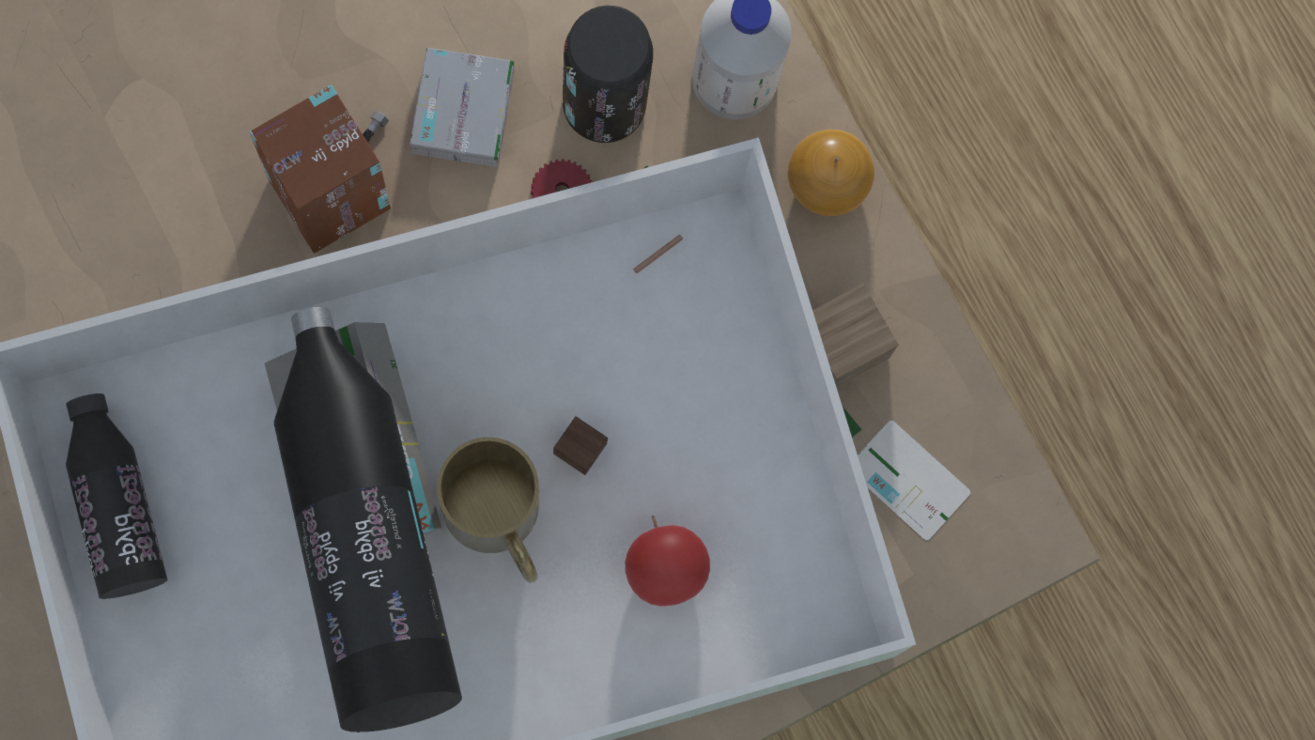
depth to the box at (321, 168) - 1.85 m.
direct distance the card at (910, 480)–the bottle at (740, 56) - 0.36 m.
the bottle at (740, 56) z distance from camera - 1.89 m.
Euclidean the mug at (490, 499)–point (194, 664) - 0.26 m.
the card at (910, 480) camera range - 1.97 m.
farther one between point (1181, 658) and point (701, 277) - Point (1181, 658).
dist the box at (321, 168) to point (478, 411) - 0.24 m.
